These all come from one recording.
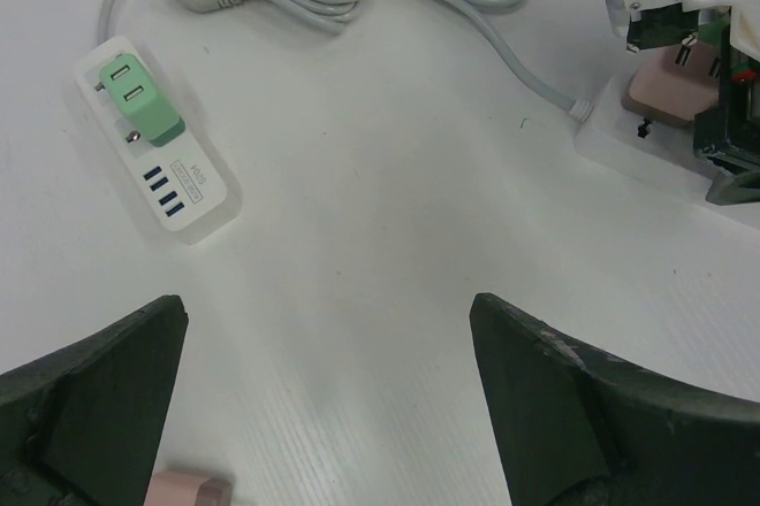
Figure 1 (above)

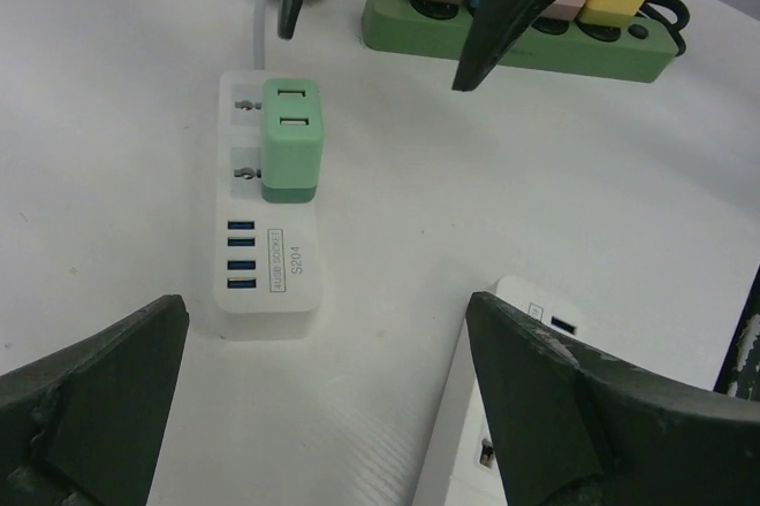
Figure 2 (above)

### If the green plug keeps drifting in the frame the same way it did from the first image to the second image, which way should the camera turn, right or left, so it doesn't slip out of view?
right

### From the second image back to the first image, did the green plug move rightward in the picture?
no

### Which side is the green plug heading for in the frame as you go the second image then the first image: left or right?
left

